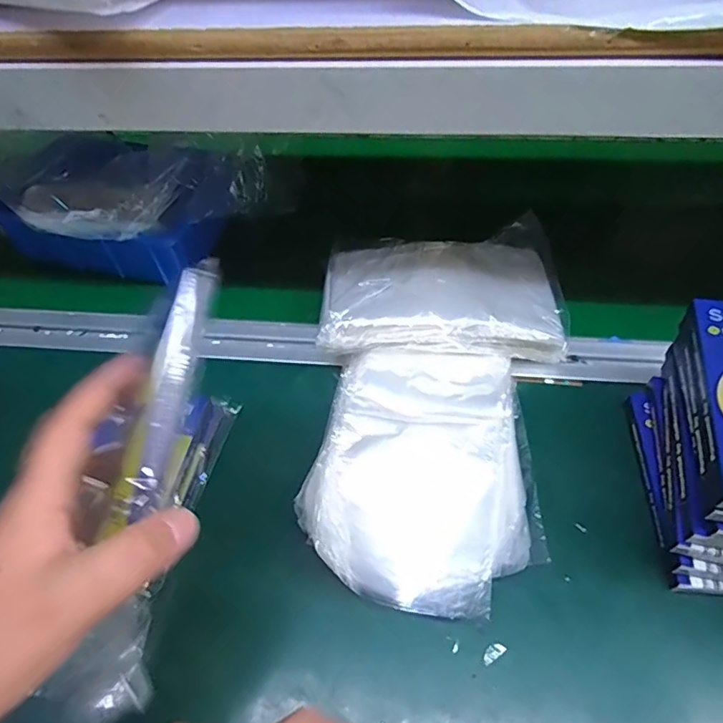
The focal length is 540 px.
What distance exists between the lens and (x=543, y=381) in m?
0.418

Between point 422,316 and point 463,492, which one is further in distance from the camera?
point 422,316

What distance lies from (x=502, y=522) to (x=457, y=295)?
0.561 feet

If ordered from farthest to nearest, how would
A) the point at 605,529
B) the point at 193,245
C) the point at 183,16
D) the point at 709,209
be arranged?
the point at 709,209
the point at 193,245
the point at 605,529
the point at 183,16

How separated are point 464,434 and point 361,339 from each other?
4.06 inches

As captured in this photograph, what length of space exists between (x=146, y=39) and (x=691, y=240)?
782 mm

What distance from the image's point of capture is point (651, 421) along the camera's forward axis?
0.372 metres

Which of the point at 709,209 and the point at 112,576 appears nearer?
the point at 112,576

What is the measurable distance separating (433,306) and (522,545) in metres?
0.179

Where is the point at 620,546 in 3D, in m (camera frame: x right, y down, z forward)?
(0.162, 0.115, 0.335)

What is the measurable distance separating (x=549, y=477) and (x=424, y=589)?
123 mm

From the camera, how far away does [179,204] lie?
434 mm

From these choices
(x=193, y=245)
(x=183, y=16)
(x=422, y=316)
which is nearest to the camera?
(x=183, y=16)

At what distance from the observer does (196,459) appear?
37.1 cm

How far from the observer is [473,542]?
1.065ft

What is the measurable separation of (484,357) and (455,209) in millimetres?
553

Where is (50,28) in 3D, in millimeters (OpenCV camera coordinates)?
(-169, -181, 292)

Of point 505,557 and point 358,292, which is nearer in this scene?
point 505,557

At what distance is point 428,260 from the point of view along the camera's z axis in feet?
1.440

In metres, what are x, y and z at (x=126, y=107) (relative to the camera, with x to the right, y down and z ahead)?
(-0.142, -0.154, 0.325)

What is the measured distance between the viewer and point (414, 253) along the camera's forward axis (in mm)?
447

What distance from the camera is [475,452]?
0.355 metres

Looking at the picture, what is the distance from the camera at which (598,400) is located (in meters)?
0.402
